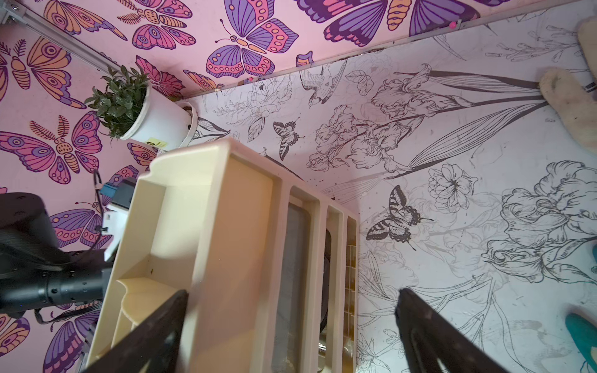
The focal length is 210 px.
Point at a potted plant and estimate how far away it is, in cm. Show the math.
Position in the image: (140, 115)
Edges: (115, 137), (157, 91)
Span in pixels = √((157 - 115)² + (137 - 91)²) = 62 px
True span ≈ 15.1 cm
Depth = focal length × true span / span in pixels = 210 × 15.1 / 62 = 51.1 cm
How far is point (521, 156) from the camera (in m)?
0.263
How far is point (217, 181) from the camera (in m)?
0.101
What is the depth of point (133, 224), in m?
0.219
